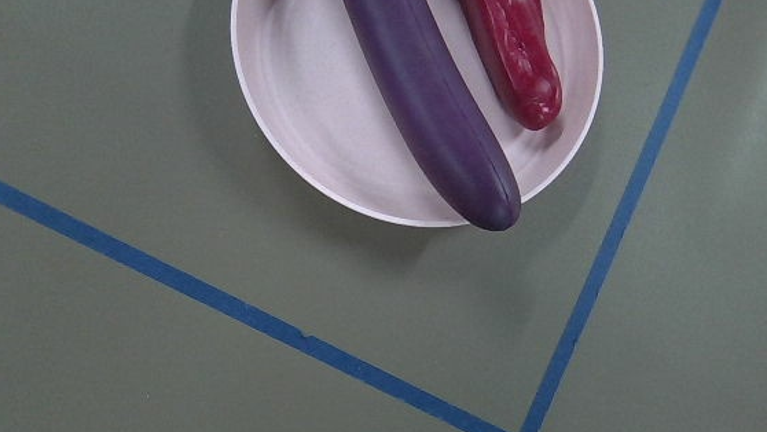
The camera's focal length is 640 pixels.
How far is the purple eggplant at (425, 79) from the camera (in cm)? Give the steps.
Real span ≈ 3.7 cm
Edge pixels: (385, 99), (455, 65)
Span in the image = √((455 - 385)² + (99 - 65)²) = 78 px
Distance = focal length × real span / span in the image = 640 × 3.7 / 78 = 30.4 cm
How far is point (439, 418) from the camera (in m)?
0.342
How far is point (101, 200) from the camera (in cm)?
32.4
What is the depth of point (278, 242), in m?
0.337
